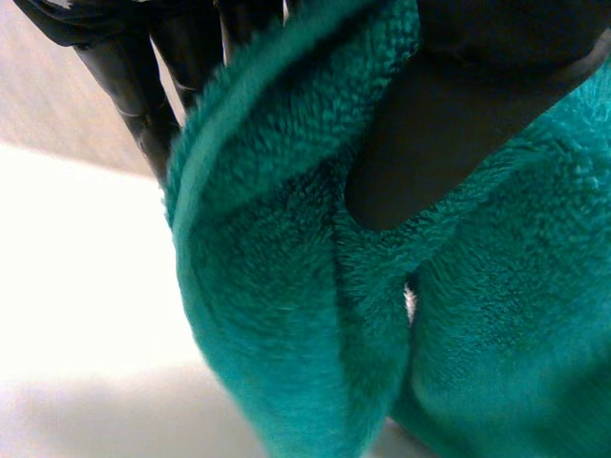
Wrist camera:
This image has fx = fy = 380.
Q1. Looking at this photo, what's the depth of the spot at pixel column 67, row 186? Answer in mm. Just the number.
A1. 479

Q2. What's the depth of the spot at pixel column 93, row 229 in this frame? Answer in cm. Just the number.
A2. 37.7

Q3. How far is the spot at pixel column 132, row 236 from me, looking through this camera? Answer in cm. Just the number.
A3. 39.5

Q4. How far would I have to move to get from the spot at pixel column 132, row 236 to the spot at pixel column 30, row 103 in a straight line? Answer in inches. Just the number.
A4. 11.9

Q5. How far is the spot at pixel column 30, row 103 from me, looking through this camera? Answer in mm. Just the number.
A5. 520

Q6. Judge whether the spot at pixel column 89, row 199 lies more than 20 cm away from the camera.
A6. Yes.

